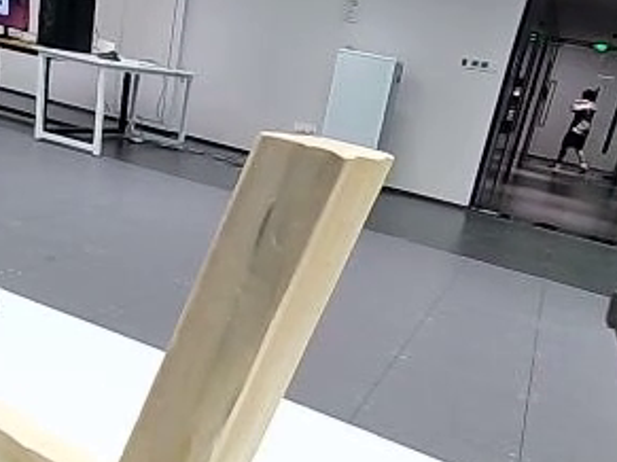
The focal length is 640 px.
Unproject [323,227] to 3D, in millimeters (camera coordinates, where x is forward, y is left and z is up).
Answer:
(114, -3, 0)

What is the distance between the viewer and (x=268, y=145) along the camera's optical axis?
11.3cm

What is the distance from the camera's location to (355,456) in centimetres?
42.6

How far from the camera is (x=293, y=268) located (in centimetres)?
11.3

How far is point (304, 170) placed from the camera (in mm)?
111

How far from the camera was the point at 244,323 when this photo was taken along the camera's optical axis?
11.7cm

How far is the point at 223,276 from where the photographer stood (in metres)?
0.12

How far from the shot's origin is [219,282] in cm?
11.8

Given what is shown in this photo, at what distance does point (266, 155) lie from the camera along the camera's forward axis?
0.11m

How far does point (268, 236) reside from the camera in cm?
11.4
